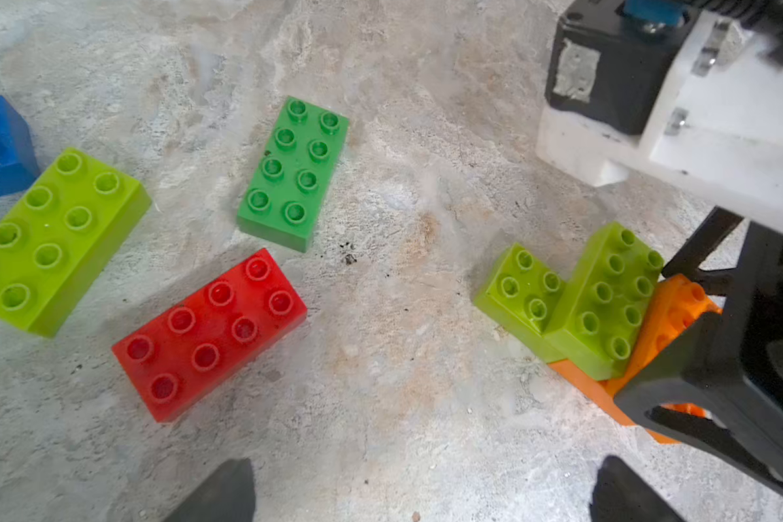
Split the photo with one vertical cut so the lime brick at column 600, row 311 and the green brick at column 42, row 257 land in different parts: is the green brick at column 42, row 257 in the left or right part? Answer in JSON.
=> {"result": "left"}
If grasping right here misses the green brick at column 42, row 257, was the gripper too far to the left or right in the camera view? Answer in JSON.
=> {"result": "right"}
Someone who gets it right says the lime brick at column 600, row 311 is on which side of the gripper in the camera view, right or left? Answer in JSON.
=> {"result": "right"}
